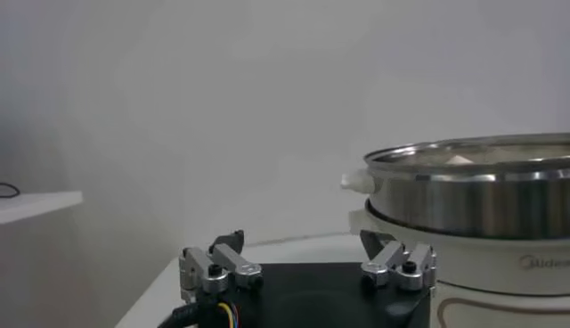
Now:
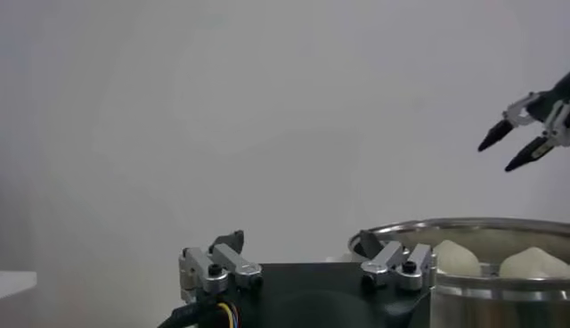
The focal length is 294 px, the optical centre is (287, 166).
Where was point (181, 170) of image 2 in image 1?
[198, 105]
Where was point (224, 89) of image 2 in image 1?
[236, 20]
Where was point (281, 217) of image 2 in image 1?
[296, 149]
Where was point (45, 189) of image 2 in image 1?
[71, 127]
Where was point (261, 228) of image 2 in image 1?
[277, 159]
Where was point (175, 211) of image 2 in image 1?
[194, 145]
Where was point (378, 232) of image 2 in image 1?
[392, 152]
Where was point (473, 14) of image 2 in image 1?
out of view
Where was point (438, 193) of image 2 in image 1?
[450, 123]
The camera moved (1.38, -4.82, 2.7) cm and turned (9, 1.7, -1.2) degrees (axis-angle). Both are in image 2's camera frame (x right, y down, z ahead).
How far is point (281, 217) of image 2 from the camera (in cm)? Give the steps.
Same point in image 1: (296, 149)
Lens distortion: small
Corrected for the turn = (296, 149) rotated by (-9, -1.7, 1.2) degrees = (287, 195)
Disparity in y = 195 - 217 = -22 px
Pixels from centre = 195 - 166 = 29 px
Depth = (focal length × move down - pixels from centre × move ahead) / disparity = (294 × (-4.82) - 29 × 2.7) / (-22) = (-1417.08 - 78.3) / (-22) = -1495.38 / (-22) = 68.0 cm
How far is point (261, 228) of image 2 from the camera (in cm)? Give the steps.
Same point in image 1: (277, 159)
Lens distortion: small
Corrected for the turn = (277, 159) rotated by (-9, -1.7, 1.2) degrees = (268, 205)
Disparity in y = 205 - 228 = -23 px
Pixels from centre = 205 - 166 = 39 px
Depth = (focal length × move down - pixels from centre × move ahead) / disparity = (294 × (-4.82) - 39 × 2.7) / (-23) = (-1417.08 - 105.3) / (-23) = -1522.38 / (-23) = 66.2 cm
